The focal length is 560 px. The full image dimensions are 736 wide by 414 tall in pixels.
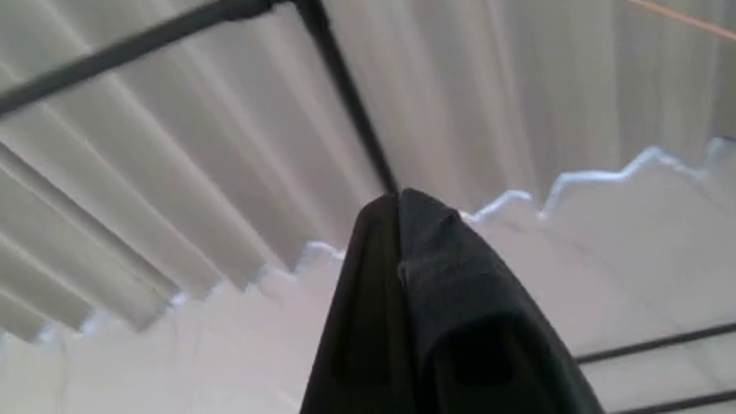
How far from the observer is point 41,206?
4.692 ft

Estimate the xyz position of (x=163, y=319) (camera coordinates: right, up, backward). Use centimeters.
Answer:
(-66.4, -36.8, -175.7)

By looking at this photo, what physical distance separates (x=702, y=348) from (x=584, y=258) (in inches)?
13.20

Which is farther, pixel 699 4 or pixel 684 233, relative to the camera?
pixel 684 233

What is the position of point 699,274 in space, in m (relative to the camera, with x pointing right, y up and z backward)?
(0.788, -0.161, -1.321)

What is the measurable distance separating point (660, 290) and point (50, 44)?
1.462 meters

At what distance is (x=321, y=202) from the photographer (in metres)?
1.567

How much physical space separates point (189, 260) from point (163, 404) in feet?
1.404

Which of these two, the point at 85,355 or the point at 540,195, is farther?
the point at 85,355

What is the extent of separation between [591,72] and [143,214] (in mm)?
1188

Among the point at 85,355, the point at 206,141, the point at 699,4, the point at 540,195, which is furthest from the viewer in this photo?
the point at 85,355

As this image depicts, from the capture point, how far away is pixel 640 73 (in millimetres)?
1319

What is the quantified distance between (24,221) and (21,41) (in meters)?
0.562

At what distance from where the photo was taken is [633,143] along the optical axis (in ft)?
4.856

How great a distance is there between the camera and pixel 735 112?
1.415 m

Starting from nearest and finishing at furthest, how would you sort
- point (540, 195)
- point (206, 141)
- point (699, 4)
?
point (699, 4), point (206, 141), point (540, 195)

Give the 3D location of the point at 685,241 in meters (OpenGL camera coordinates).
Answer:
(0.786, -0.087, -1.378)

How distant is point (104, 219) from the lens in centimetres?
147.2

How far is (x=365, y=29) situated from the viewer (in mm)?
1180

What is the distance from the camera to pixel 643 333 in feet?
4.207

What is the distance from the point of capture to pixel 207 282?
5.721ft

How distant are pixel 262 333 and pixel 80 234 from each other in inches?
23.10
